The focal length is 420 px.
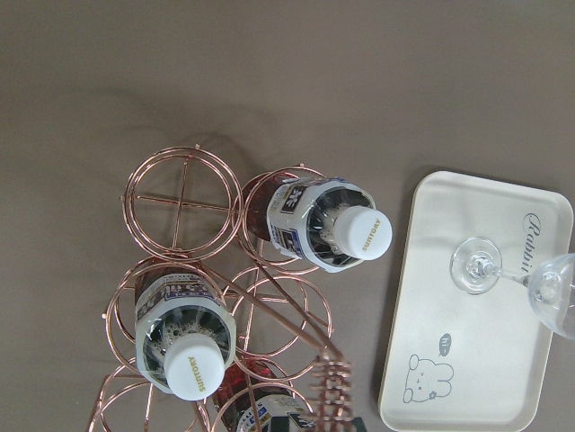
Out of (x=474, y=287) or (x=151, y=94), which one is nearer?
(x=151, y=94)

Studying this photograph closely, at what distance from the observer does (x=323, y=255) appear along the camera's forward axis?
27.3 centimetres

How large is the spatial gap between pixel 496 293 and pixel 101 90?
501mm

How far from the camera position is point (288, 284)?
45.7 centimetres

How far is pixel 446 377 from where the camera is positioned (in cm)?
51.2

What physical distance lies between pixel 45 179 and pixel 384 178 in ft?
1.14

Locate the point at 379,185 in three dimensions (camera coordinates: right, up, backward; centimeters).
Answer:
(10.3, 3.7, -47.2)

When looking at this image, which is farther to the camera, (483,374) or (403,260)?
(483,374)

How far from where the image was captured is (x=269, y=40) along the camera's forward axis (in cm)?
43.0

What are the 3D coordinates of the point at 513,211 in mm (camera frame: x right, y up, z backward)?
(277, 9, -513)

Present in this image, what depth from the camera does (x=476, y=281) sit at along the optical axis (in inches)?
19.96

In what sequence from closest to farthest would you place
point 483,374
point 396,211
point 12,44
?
1. point 12,44
2. point 396,211
3. point 483,374

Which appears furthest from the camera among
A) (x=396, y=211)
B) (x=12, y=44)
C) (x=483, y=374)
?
(x=483, y=374)

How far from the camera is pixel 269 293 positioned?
17.84 inches

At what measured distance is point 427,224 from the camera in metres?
0.49

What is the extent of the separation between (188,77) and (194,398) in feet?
1.01

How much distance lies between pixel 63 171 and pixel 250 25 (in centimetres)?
23.3

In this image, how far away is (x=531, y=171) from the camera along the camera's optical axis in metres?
0.52

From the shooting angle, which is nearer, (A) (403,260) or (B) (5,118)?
(B) (5,118)

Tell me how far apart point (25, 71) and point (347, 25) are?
0.32 meters

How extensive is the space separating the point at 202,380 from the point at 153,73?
0.31 meters

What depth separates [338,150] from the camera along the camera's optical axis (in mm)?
457

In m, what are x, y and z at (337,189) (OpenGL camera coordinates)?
(0.032, 0.019, -0.272)
